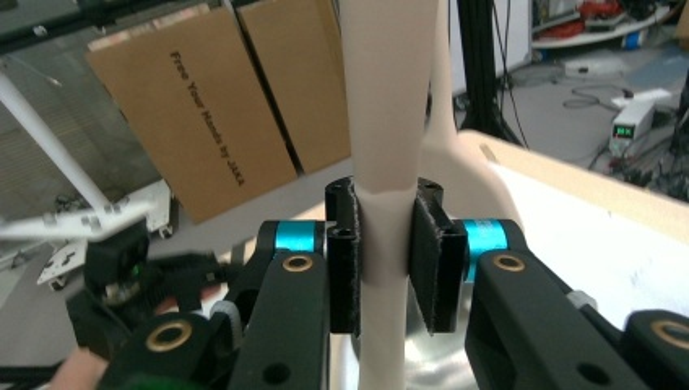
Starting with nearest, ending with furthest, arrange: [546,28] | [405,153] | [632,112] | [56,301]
1. [405,153]
2. [632,112]
3. [56,301]
4. [546,28]

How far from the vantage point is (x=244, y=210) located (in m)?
1.929

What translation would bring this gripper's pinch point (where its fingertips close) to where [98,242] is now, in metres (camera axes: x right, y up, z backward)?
(-0.175, -0.026, -0.124)

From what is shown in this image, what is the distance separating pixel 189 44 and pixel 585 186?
1598 mm

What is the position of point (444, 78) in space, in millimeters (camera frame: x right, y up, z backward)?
(58, 67, -205)

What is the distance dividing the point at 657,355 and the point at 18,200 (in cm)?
289.3

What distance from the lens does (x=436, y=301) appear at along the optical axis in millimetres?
81

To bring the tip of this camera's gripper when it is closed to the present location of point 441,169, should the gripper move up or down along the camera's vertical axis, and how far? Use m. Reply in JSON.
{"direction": "up", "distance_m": 0.023}

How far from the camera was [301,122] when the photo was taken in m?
1.871

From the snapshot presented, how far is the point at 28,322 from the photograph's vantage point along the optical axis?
5.285 feet

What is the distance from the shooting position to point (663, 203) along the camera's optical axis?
0.367m

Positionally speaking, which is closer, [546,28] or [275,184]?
[275,184]

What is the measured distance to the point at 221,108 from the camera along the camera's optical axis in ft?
5.542

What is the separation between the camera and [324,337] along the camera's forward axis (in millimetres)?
52

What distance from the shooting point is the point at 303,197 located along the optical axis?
1.876 m

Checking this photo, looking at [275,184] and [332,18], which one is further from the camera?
[275,184]

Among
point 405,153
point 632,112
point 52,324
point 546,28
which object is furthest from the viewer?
point 546,28

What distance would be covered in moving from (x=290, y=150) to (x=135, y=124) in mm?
782

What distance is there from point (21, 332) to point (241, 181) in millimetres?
1166

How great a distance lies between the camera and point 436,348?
0.966 feet

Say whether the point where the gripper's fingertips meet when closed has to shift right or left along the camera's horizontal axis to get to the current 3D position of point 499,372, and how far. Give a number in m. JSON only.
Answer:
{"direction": "right", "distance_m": 0.019}

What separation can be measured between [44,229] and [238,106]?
158.7 centimetres

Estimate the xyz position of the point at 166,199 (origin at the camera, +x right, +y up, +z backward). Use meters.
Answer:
(-1.052, -0.028, -2.082)

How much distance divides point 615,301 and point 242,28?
5.681 feet

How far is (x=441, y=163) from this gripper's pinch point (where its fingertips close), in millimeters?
138

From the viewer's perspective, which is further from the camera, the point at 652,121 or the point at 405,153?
the point at 652,121

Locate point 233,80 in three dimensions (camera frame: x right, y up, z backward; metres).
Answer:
(-0.521, 0.534, -1.651)
